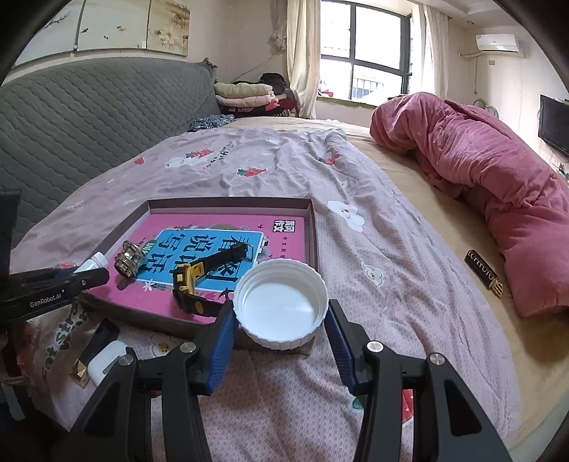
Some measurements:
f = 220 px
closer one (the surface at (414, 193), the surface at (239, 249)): the surface at (239, 249)
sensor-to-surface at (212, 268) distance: 23.4 cm
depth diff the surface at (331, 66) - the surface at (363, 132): 119.7 cm
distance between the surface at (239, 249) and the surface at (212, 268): 4.0 cm
